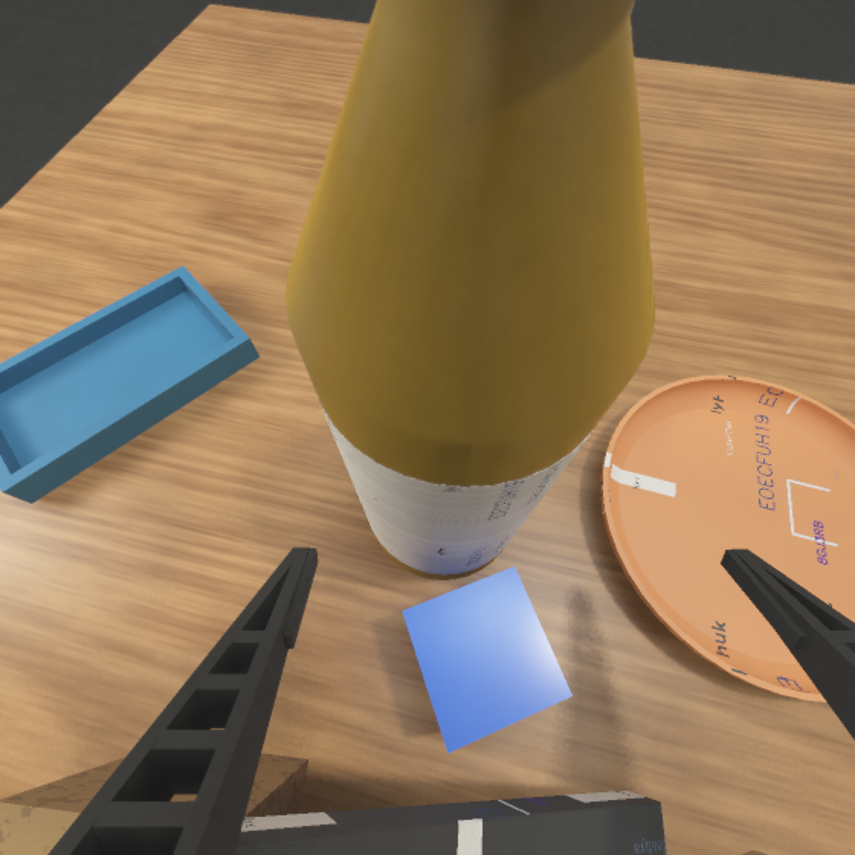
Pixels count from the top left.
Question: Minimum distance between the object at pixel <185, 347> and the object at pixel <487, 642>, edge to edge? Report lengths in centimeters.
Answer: 15

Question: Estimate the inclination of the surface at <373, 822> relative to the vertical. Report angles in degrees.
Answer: 1

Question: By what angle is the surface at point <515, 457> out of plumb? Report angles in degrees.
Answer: 0

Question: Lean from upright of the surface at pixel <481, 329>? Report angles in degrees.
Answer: 27

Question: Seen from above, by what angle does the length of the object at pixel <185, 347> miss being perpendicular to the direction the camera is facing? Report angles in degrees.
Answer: 43

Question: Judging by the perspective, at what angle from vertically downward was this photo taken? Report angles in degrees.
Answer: 27

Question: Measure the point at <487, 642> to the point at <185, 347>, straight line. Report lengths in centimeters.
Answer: 20

